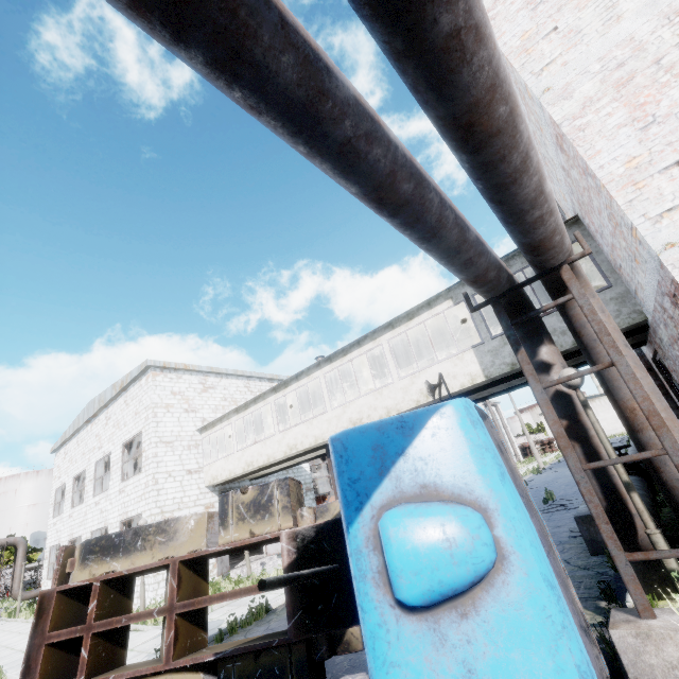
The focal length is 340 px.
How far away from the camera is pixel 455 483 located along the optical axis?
3490mm

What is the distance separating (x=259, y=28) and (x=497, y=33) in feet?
24.9

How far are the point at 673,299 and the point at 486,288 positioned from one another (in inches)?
110

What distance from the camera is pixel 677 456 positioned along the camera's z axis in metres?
3.80

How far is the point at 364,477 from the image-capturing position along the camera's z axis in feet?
12.2

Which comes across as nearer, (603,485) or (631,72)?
(603,485)

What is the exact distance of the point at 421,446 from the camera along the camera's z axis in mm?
3744

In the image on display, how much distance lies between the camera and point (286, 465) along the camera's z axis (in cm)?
1772

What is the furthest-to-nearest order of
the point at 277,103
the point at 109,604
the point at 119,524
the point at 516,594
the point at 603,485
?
the point at 119,524
the point at 109,604
the point at 603,485
the point at 516,594
the point at 277,103

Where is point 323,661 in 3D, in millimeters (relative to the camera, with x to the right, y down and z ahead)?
(-234, 4583, 4832)

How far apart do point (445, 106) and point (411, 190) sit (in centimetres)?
71

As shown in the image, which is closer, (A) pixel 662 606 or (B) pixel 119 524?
(A) pixel 662 606

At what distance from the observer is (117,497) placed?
1853cm

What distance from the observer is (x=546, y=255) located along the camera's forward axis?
4562 mm

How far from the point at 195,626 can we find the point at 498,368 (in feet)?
28.7

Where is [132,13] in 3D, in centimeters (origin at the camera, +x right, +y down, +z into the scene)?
(-99, -156, 162)

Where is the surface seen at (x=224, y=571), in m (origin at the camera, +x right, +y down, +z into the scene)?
(-5.59, 11.27, 16.50)

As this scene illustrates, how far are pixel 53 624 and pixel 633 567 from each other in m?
9.66

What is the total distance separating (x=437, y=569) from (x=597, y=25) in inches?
329

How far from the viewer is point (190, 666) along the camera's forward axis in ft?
16.4

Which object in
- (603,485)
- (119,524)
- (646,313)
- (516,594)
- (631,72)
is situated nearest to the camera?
(516,594)

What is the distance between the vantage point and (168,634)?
204 inches

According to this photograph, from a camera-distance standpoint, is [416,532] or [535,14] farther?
[535,14]
